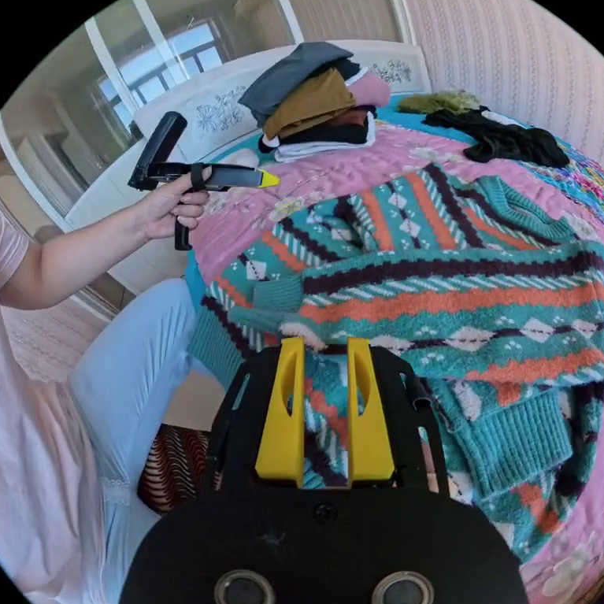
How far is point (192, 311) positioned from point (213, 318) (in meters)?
0.147

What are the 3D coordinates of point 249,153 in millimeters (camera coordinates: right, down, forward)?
(-197, -537, 699)

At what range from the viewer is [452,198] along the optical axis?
12.34 inches

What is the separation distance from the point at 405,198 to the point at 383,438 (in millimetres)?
397

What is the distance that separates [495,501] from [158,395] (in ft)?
1.787

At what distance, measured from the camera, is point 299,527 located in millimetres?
33

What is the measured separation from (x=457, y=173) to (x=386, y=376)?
56.0cm

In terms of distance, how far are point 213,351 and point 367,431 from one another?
31.9 centimetres

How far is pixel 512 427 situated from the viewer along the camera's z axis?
0.374 feet

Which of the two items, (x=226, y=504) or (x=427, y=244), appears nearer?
(x=226, y=504)

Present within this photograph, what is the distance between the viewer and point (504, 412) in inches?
4.98

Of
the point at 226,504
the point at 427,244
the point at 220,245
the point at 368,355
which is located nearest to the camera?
the point at 226,504

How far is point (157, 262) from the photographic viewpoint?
1.400 m

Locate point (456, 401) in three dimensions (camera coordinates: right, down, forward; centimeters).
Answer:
(14.2, 8.7, 15.6)

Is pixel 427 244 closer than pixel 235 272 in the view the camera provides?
Yes

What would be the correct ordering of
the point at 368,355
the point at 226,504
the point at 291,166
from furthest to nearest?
the point at 291,166 → the point at 368,355 → the point at 226,504

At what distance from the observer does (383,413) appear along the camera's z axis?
0.224ft

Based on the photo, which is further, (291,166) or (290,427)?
(291,166)

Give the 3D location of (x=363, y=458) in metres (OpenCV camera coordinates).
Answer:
(0.018, 0.047, 0.053)

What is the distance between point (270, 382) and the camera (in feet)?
0.284

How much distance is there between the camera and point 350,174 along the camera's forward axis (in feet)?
1.568

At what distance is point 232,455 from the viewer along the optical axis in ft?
0.189
